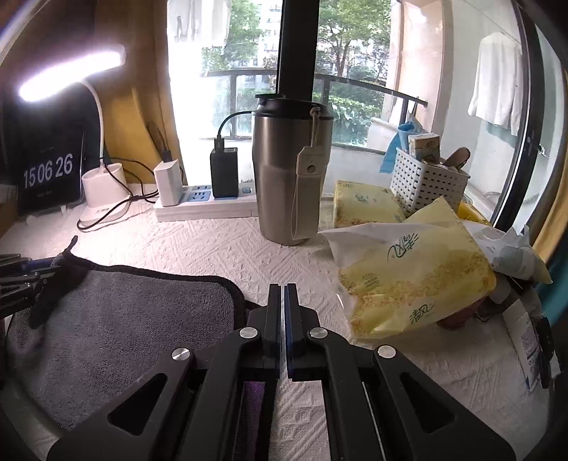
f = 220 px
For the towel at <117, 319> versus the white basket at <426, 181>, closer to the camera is the towel.
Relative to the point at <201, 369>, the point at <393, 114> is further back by 171.4 centimetres.
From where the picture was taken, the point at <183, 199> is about 30.6 centimetres away.
